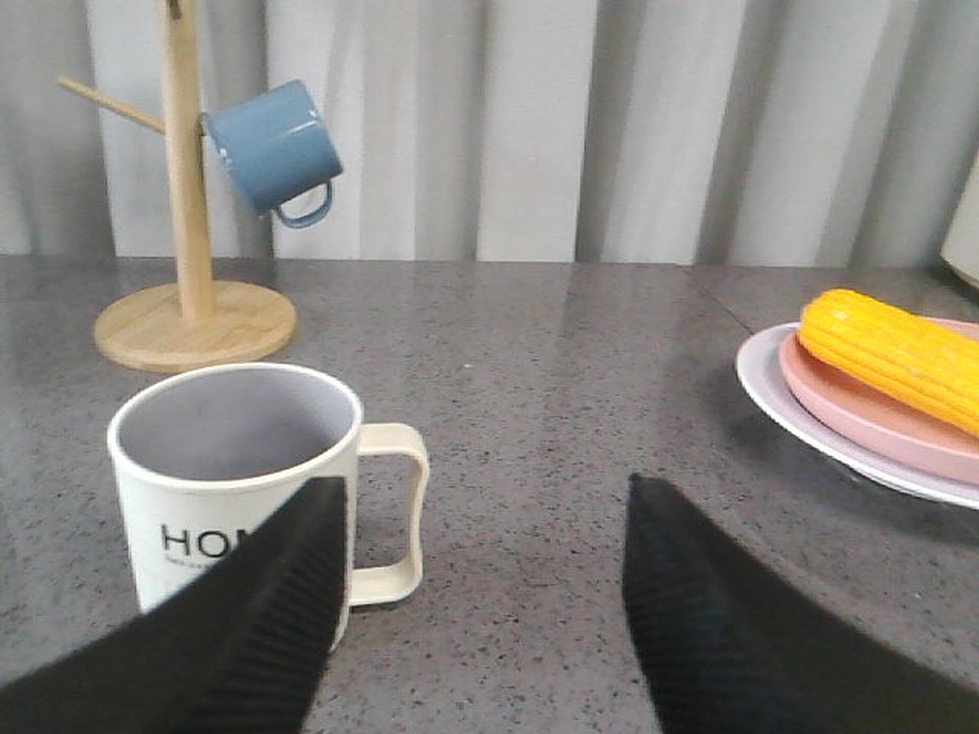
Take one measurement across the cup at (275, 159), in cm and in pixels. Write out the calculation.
Actual span ≈ 6.5 cm
Opposite edges: (232, 181), (326, 135)
Span in the image = √((326 - 232)² + (181 - 135)²) = 105 px
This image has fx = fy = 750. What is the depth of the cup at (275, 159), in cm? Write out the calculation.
Distance from the camera = focal length · actual span / span in the image = 750 · 6.5 / 105 = 46.4 cm
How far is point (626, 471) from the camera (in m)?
0.412
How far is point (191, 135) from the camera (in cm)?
47.9
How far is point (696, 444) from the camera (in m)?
0.443
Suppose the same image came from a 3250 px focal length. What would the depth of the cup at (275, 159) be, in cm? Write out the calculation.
Distance from the camera = focal length · actual span / span in the image = 3250 · 6.5 / 105 = 201.2 cm
